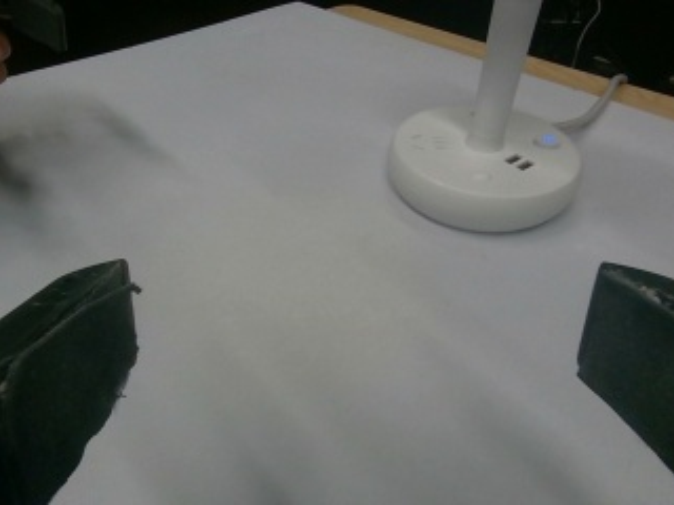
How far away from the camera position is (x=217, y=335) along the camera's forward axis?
0.221m

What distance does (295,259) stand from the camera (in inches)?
10.28

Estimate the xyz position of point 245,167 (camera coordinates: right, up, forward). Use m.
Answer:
(-0.067, 0.062, 0.329)

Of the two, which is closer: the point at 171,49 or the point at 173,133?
the point at 173,133

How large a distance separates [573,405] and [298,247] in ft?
0.513

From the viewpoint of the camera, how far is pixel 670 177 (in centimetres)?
32.6

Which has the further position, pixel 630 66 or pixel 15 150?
pixel 630 66

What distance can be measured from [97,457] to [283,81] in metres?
0.364

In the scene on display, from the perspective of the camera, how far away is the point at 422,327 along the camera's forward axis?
22.8 centimetres

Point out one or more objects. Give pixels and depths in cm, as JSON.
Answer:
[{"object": "blue-lit button", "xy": [548, 137], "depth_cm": 29.9}, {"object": "straight white stem", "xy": [504, 68], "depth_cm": 25.7}]

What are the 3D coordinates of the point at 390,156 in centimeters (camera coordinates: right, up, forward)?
(3.4, 6.2, 29.9)

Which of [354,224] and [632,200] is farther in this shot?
[632,200]

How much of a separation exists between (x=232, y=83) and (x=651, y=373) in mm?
430

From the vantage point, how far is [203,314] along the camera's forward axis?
0.754 ft

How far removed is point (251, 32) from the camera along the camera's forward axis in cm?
54.2

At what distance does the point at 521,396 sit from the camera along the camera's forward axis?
202 millimetres

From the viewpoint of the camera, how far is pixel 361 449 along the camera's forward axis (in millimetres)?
183

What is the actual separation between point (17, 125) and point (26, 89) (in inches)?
3.10
